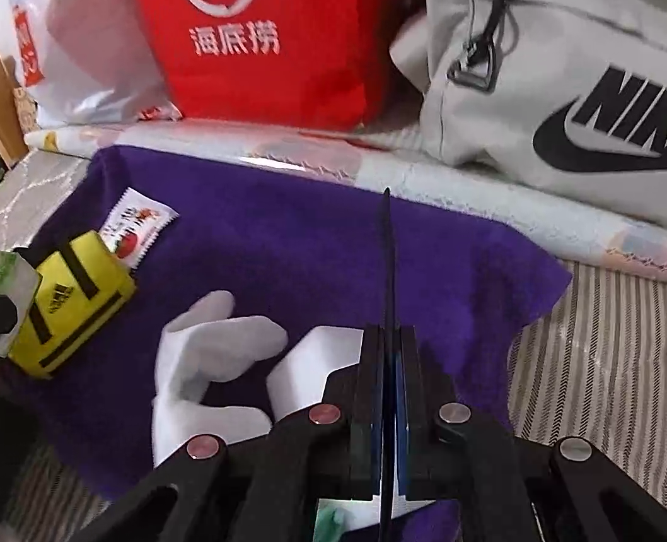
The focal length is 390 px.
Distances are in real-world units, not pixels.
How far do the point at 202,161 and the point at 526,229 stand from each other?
0.226m

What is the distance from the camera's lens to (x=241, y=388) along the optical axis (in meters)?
0.193

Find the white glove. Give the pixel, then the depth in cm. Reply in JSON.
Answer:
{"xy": [210, 369], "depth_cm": 15.2}

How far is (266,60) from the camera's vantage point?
27.9 cm

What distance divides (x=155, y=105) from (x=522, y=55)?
14.53 inches

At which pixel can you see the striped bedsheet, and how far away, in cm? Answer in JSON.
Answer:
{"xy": [664, 376], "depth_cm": 16.4}

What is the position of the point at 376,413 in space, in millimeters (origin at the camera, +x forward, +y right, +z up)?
(84, 9, -32)

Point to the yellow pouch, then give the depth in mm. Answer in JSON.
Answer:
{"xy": [78, 306], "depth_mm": 217}

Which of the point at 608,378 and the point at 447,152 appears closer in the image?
the point at 608,378

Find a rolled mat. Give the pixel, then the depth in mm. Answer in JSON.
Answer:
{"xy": [549, 221], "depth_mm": 201}

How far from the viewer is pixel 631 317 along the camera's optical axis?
0.189 metres

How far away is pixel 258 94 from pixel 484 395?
0.954ft

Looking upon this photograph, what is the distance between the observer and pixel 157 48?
31.4cm

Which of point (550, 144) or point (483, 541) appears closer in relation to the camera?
point (483, 541)

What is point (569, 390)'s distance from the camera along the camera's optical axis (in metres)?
0.176

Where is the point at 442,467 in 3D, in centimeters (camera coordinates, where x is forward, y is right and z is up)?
(6.9, 2.0, -4.0)

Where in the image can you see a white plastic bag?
(65, 17)

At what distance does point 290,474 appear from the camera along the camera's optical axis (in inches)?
2.61

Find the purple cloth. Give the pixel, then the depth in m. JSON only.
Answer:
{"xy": [317, 250], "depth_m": 0.238}

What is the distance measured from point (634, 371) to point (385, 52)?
291 mm

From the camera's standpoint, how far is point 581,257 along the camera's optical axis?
0.668 ft

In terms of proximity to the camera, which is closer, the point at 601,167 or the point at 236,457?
the point at 236,457

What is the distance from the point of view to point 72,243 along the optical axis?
9.30 inches
